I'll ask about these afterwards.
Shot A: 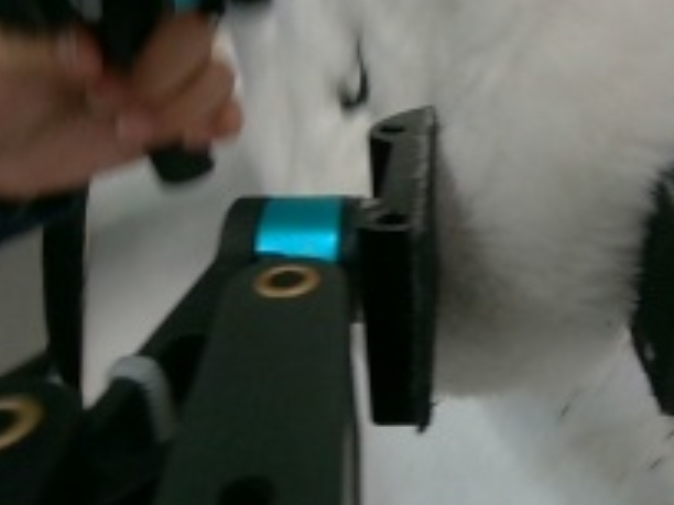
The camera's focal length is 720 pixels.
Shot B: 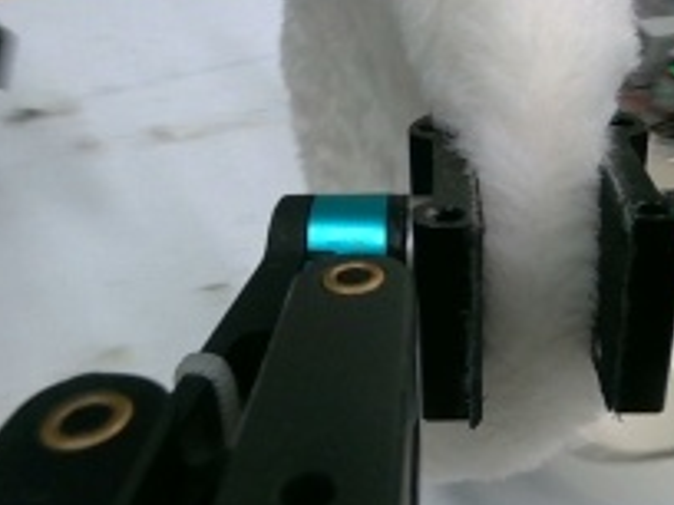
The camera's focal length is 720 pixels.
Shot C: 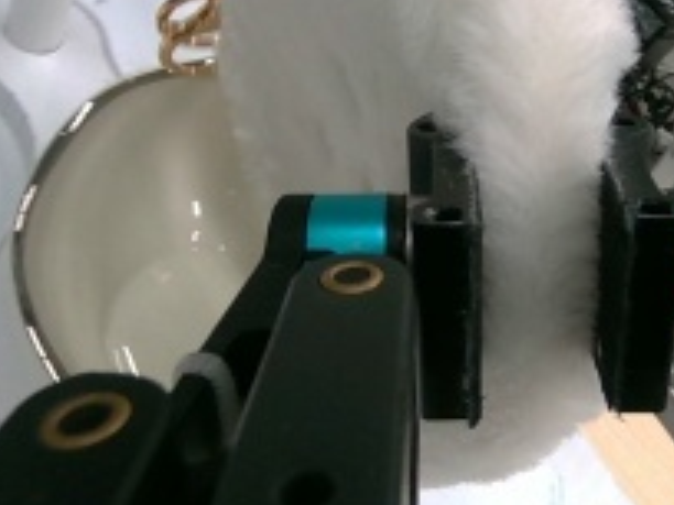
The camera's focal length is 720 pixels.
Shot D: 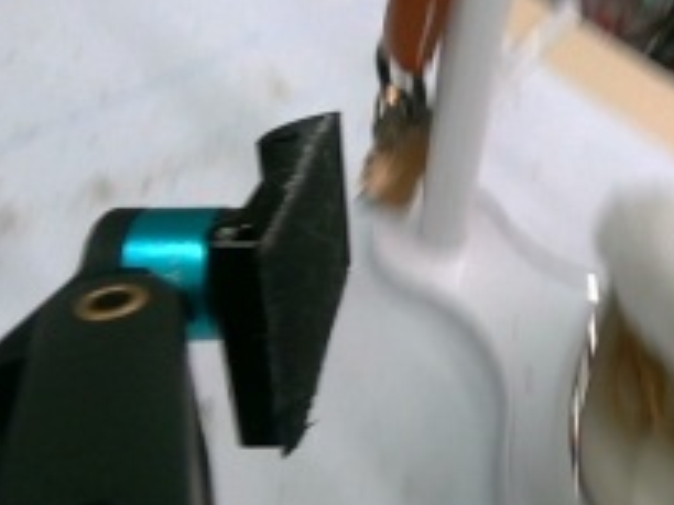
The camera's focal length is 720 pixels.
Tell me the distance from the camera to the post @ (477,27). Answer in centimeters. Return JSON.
{"result_cm": 21.2}

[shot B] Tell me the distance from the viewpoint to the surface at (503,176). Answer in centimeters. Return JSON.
{"result_cm": 9.8}

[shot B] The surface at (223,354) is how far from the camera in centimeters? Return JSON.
{"result_cm": 7.6}

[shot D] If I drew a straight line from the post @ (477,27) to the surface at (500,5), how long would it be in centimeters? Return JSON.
{"result_cm": 1.0}

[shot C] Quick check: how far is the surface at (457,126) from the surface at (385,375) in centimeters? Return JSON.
{"result_cm": 4.9}

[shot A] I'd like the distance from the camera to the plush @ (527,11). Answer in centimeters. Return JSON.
{"result_cm": 9.4}

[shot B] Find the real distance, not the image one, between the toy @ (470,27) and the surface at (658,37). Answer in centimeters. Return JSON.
{"result_cm": 179.7}

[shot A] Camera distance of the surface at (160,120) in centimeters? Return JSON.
{"result_cm": 27.7}

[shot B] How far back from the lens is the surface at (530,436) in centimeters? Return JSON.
{"result_cm": 11.7}

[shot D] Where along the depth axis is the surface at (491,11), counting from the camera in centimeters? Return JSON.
{"result_cm": 20.8}

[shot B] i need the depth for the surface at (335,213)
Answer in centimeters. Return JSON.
{"result_cm": 9.2}

